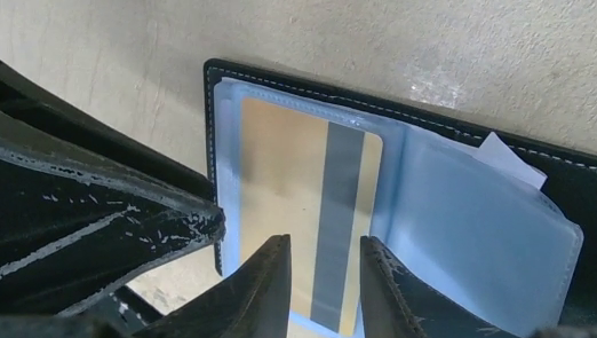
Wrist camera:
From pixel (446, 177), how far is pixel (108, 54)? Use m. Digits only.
0.171
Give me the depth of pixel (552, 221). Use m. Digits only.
0.123
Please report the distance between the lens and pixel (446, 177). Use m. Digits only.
0.142
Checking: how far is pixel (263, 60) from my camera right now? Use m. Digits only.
0.182
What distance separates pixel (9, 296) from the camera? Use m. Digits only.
0.136
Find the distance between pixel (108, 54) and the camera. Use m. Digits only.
0.236
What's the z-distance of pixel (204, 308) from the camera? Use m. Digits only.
0.088
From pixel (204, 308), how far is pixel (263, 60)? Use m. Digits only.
0.114
